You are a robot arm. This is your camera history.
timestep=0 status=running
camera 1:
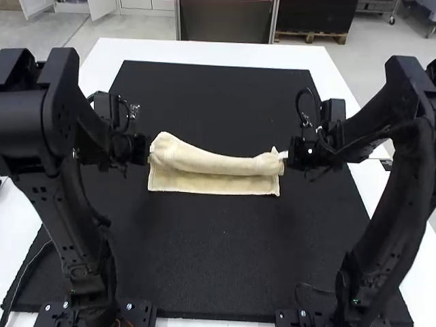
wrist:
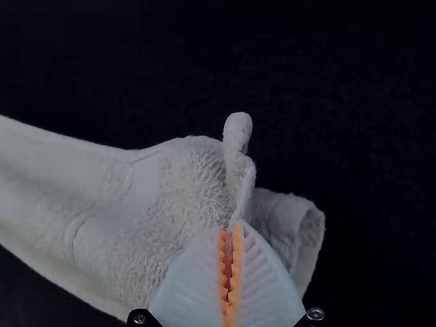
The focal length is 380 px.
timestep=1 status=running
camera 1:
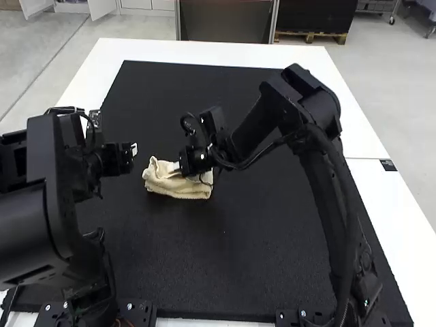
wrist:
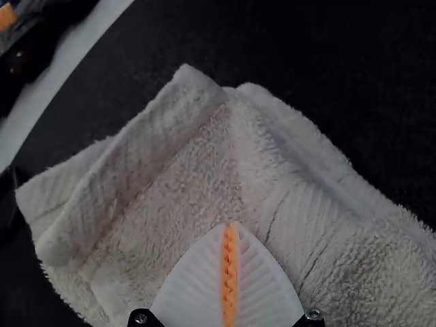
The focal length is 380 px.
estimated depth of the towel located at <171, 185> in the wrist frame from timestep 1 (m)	0.140
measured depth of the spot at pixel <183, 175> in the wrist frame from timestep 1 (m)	0.139
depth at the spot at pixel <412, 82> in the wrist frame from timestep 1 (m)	0.130
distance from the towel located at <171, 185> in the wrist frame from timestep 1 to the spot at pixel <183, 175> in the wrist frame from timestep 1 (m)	0.006
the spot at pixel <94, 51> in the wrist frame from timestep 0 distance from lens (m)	0.293
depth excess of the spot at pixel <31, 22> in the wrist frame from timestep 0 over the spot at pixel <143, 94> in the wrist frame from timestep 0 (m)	0.157
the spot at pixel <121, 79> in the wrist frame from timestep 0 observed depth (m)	0.262
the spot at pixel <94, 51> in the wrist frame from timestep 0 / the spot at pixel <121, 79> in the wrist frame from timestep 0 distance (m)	0.059
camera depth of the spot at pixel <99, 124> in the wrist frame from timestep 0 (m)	0.258
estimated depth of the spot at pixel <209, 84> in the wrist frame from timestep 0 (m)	0.223
